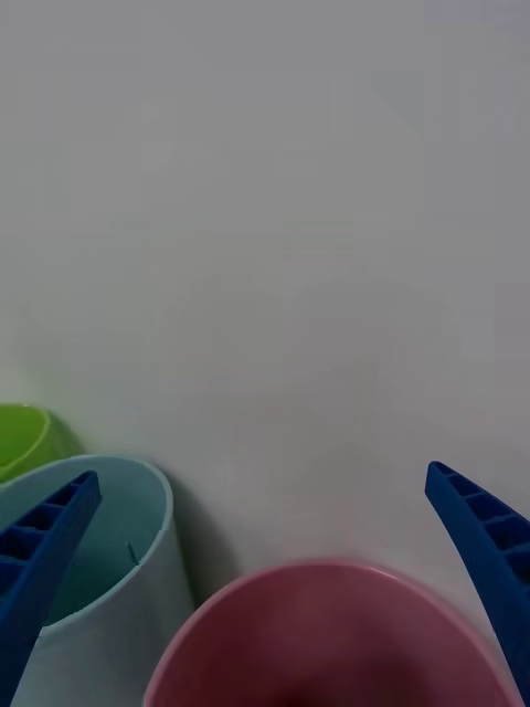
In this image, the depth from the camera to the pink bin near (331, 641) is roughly 26.2 centimetres.
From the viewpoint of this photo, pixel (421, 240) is 17.1 centimetres away.
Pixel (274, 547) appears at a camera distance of 31.7 centimetres.
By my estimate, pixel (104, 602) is 25.8 centimetres from the camera.
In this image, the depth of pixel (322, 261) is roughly 20.0 centimetres.
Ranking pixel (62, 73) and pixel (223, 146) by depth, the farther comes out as pixel (62, 73).
